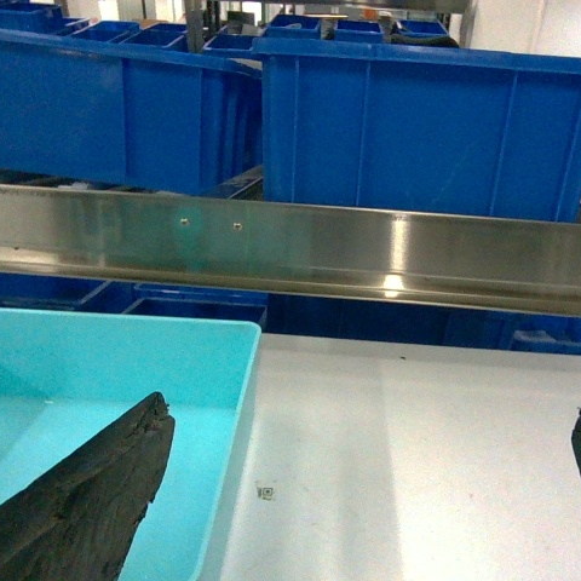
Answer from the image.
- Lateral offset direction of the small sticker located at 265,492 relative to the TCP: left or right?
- Left, as far as I can tell.
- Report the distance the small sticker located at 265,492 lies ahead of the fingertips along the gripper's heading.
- Around 19.2 cm forward.
